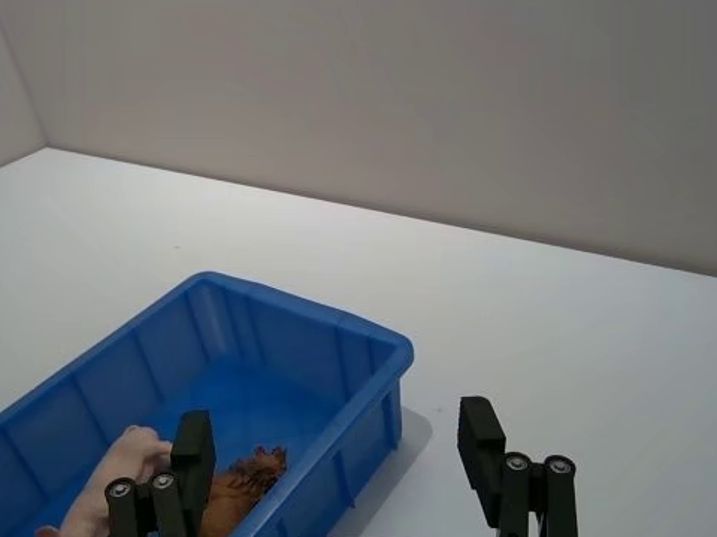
> Does point [568, 478] fall at a range of less than 11cm from the camera? Write 1 for yes and 0 for no.
0
> Point [363, 149] and point [147, 167]: how much farther off is the second one, in cm? Reply in plain English.
It's 18.5cm farther away.
> How far does point [121, 299] lie from the point of view of this shot, in cm? Reply in plain English.
Roughly 52.9cm from the viewpoint.
> For this image, is the camera closer to point [510, 293] or not, when compared with point [197, 5]? Write 1 for yes and 0 for no.
1
> Not the pixel distance, the real one: how far is point [363, 149] from point [147, 167], in cm? Reply in plain English.
The distance is about 34.2cm.
> How far from the camera would you say point [537, 337] is, in cm? Reply in plain English.
I'd say 42.8cm.
